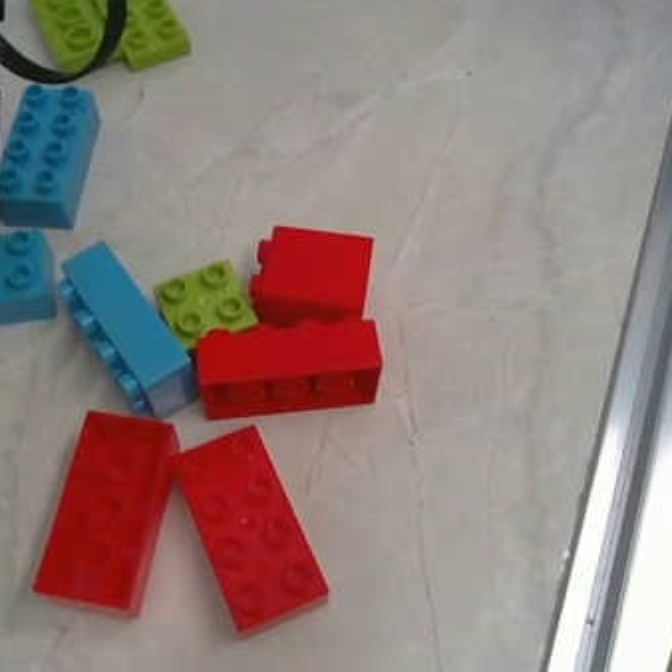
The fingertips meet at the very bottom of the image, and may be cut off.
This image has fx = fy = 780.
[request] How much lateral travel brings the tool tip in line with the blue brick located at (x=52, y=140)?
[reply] Left: 9.2 centimeters
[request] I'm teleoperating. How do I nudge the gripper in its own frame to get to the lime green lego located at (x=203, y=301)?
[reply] Left: 2.5 centimeters, down: 3.3 centimeters, forward: 20.9 centimeters
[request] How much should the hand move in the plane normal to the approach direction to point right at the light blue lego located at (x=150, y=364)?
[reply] Left: 4.1 centimeters, down: 4.4 centimeters
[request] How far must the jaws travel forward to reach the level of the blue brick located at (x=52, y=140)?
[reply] 27.2 centimeters
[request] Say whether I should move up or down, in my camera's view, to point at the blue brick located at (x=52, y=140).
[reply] Up
